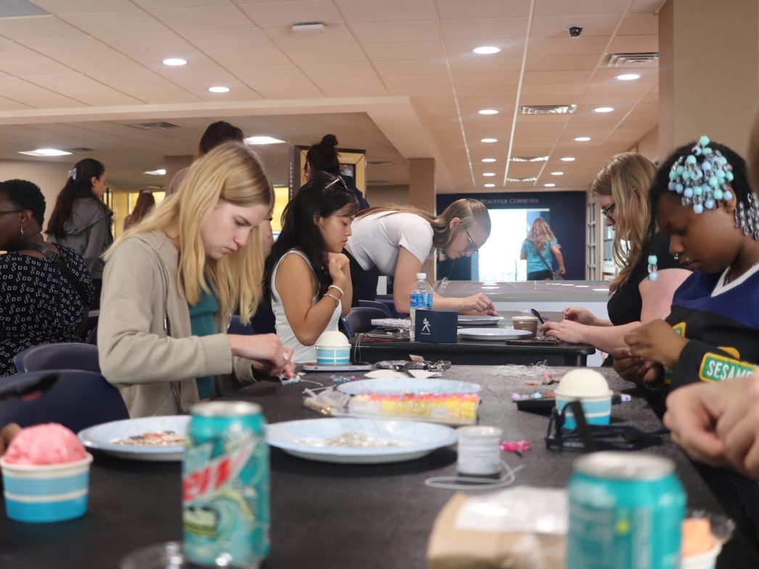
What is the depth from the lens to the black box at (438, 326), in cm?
303.7
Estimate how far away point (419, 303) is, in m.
3.252
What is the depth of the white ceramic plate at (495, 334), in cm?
323.6
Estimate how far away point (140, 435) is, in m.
1.309
